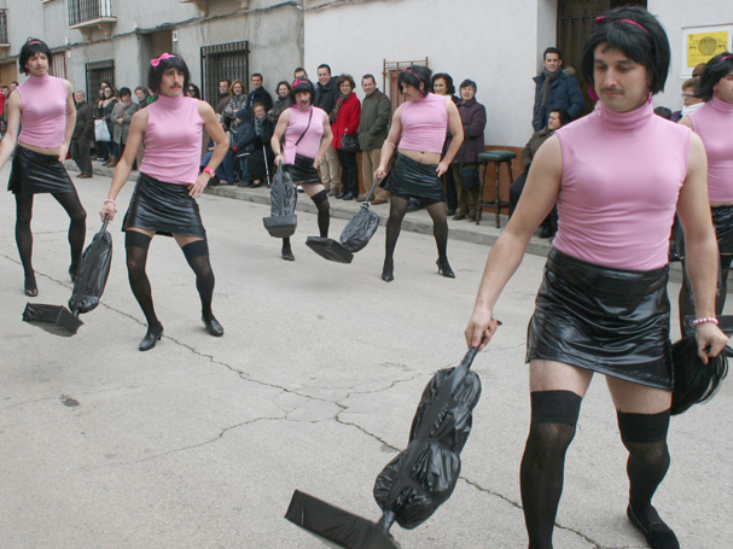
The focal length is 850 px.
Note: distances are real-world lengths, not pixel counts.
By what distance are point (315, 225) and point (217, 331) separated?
572 cm

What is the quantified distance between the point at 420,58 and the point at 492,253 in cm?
1076

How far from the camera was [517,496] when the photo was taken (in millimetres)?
3397

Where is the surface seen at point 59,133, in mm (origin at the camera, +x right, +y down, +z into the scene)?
(-2418, -1114, 6772)

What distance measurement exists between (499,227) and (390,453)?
7.19m

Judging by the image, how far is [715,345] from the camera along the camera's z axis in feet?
8.70

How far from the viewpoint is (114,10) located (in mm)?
22573

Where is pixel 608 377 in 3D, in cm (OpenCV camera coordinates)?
(77, 33, 270)

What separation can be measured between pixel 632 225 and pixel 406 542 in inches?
54.8

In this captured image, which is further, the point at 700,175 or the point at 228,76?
the point at 228,76

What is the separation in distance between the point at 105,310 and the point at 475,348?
4429 mm

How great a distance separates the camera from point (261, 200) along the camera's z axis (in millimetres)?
14234

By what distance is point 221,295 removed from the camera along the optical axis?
6.97m

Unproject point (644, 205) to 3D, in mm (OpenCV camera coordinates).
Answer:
(840, -208, 2571)

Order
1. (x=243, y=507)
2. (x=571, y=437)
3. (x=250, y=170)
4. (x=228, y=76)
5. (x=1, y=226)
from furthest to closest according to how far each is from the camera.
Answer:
(x=228, y=76) > (x=250, y=170) > (x=1, y=226) > (x=243, y=507) > (x=571, y=437)

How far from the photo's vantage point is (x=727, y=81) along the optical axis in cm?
494

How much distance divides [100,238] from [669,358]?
11.7 ft

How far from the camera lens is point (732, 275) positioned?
7.81 metres

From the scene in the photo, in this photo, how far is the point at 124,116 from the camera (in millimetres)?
18327

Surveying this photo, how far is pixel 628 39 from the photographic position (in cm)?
244

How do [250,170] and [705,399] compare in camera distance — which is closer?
[705,399]

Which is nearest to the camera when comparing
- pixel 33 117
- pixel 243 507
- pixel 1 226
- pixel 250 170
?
pixel 243 507

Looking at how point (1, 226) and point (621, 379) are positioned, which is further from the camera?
point (1, 226)
